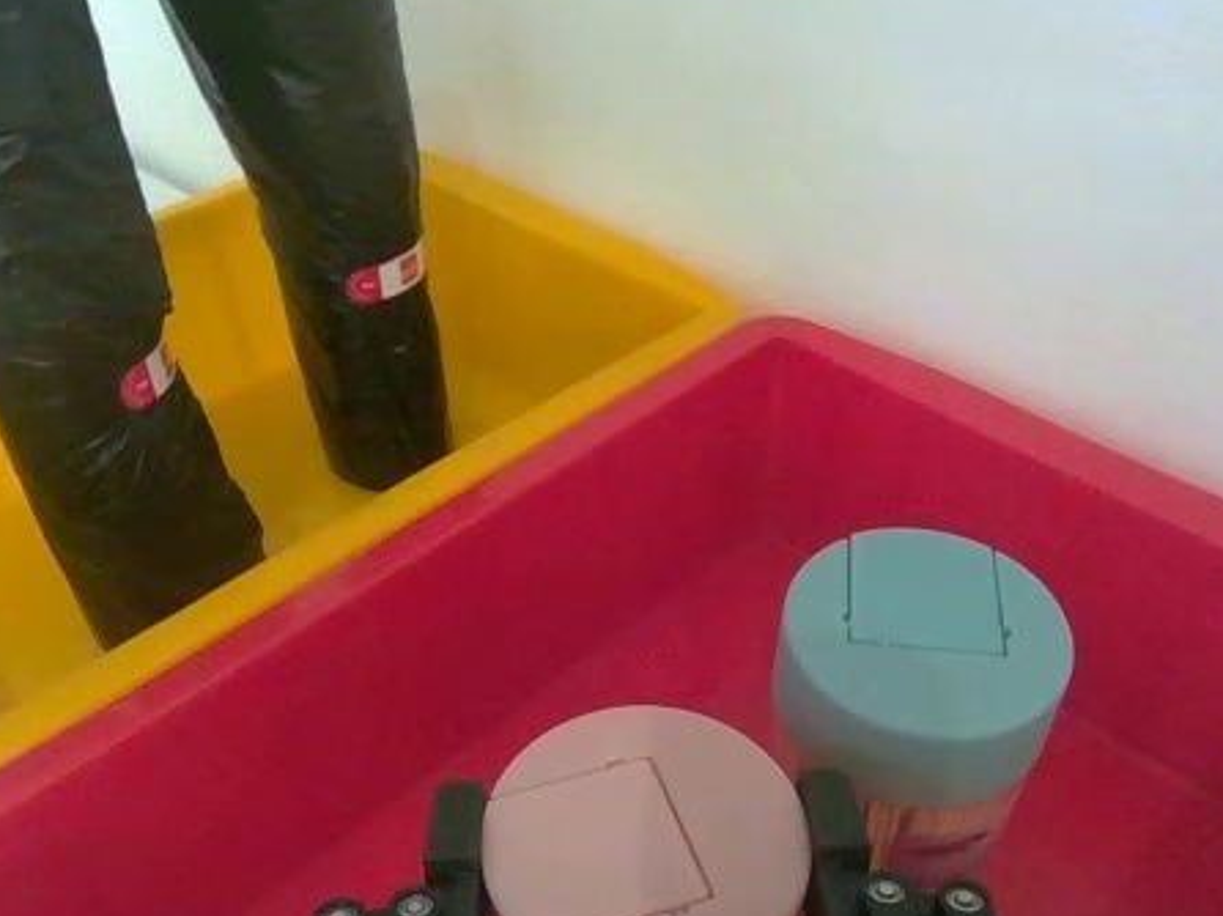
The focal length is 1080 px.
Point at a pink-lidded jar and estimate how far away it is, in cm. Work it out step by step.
Position in the image: (643, 870)
Edge pixels: (485, 883), (808, 864)
Size in pixels = √((808 - 485)² + (883 - 864)²) = 324 px
Real size ≈ 4.7 cm
Depth = focal length × real size / size in pixels = 1080 × 4.7 / 324 = 15.7 cm
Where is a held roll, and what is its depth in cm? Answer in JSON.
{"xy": [34, 253], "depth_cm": 20.4}
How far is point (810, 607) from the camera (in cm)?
18.8
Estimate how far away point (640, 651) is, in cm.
28.4
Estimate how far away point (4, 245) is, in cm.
20.0
